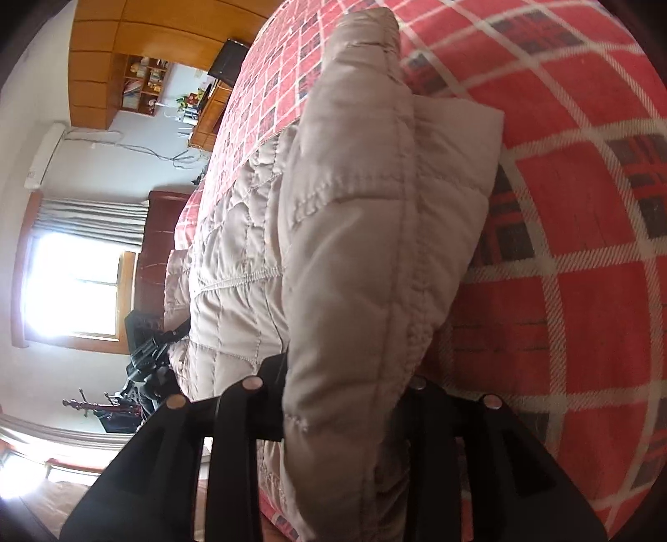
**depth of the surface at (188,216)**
61.6 centimetres.

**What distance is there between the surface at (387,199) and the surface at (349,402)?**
6.2 centimetres.

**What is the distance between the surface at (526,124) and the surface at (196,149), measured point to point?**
381.6 centimetres.

